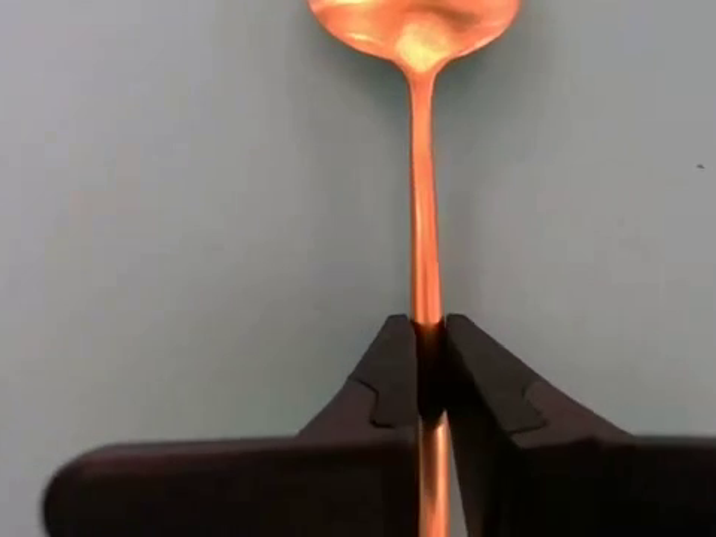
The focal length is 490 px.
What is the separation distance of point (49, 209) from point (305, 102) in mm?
67

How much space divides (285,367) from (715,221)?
0.11 meters

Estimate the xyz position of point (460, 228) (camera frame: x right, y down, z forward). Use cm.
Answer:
(2.5, -0.9, 11.4)

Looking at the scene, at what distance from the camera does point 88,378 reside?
115 millimetres

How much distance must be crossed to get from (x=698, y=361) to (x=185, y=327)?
121 millimetres

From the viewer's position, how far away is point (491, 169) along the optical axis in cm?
11.5

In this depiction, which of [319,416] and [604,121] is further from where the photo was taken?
[604,121]

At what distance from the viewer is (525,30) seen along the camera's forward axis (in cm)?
11.8

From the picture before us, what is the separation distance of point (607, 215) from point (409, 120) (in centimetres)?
5.3

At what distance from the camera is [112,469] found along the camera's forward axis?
3.5 centimetres

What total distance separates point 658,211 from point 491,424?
0.262 ft

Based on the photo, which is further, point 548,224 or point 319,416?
point 548,224

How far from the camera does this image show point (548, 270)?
112 mm

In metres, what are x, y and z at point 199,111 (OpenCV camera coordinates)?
(-0.039, -0.039, 0.120)

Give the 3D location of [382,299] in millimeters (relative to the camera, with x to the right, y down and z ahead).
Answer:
(6, 7, 113)

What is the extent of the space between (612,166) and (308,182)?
74mm

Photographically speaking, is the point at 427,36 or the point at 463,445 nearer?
the point at 463,445

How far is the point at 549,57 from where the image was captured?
0.384 ft

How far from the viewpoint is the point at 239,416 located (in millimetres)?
112

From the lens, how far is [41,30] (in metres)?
0.12

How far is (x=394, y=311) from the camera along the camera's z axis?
0.11 m
